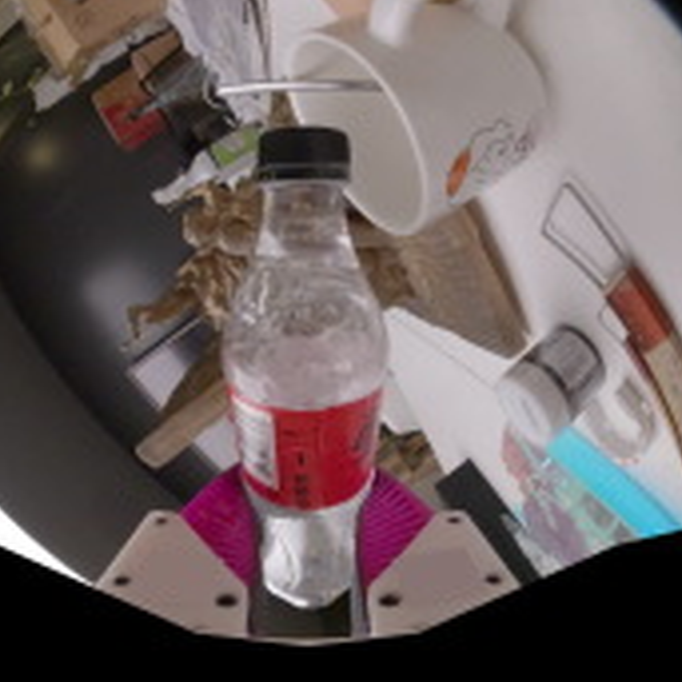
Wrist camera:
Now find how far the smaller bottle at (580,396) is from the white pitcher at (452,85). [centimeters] 17.5 centimeters
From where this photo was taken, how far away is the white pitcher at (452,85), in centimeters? 7.4 centimeters
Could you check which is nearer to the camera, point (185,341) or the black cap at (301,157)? The black cap at (301,157)
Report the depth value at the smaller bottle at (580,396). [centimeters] 16.5 centimeters
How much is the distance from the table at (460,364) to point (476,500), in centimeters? 38.7 centimeters
